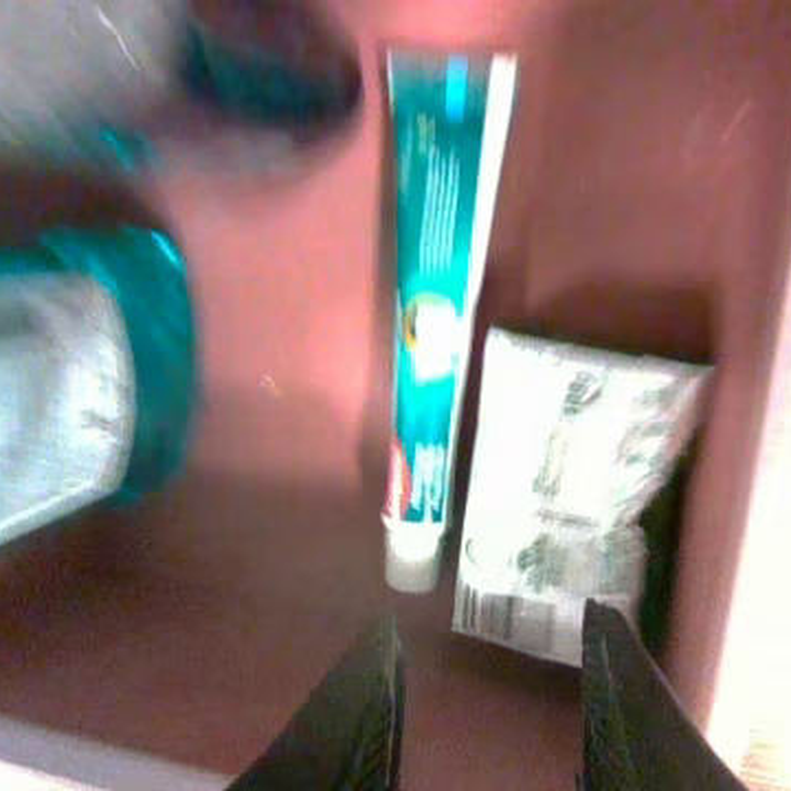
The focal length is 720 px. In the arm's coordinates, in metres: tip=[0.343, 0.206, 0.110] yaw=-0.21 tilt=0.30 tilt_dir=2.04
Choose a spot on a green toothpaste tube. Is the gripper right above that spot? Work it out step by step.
Green toothpaste tube: at (451, 88)
Spot straight below the gripper: (531, 464)
Gap right in the picture ≈ -0.026 m
Gap up in the picture ≈ 0.096 m
Picture right, in the arm's axes = (cos(yaw), sin(yaw)) = (cos(-0.21), sin(-0.21)) = (0.978, -0.208)
Picture up, in the arm's axes = (-sin(yaw), cos(yaw)) = (0.208, 0.978)
Move = gap right × picture right + gap up × picture up = -0.026 × (0.978, -0.208) + 0.096 × (0.208, 0.978) = (-0.005, 0.099) m
Target = tip + move = (0.343, 0.206) + (-0.005, 0.099) = (0.338, 0.305) m
Length of the move = √((-0.005)² + 0.099²) = 0.099 m
Lined up (within 0.02 m)? 0.099 ≥ 0.02, so no
